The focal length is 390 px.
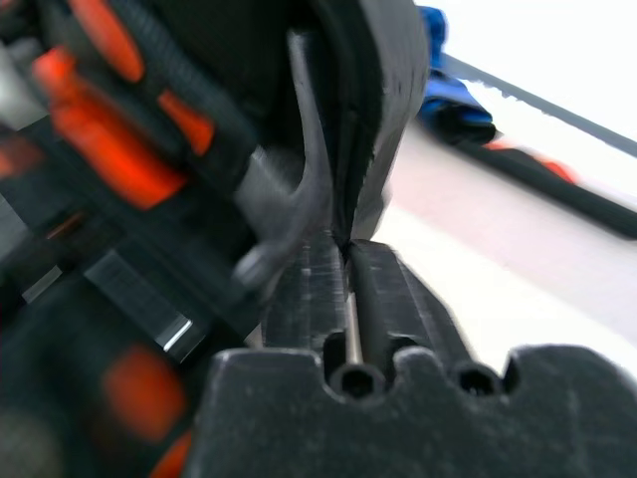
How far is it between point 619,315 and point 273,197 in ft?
0.956

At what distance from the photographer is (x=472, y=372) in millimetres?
67

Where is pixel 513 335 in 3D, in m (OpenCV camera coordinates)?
(0.124, 0.062, 0.245)

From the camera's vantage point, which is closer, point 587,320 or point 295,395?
point 295,395

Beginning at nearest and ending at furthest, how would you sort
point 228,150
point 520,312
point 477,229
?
point 228,150 → point 520,312 → point 477,229

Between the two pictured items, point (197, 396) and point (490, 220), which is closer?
point (197, 396)

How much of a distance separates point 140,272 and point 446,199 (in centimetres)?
28.2

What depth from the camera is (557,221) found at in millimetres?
375

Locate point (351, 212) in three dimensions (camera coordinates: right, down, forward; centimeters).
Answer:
(1.1, -0.7, 11.6)

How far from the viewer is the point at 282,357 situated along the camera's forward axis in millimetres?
64

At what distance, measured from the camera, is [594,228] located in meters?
0.381

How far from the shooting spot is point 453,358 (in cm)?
7.2

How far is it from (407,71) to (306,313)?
0.068 meters

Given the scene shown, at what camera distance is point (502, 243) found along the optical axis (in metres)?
0.323

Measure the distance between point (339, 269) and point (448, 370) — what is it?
0.028 meters

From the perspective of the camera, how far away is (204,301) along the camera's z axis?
147mm

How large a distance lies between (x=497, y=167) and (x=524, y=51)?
14.33 inches

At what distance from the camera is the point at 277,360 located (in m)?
0.064

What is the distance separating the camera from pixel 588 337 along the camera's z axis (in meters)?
0.261

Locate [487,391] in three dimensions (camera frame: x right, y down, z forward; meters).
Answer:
(0.027, 0.025, 0.062)

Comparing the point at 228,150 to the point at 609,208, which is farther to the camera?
the point at 609,208

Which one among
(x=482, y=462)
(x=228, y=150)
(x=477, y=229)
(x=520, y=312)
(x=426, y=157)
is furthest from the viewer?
(x=426, y=157)

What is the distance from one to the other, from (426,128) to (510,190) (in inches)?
4.22
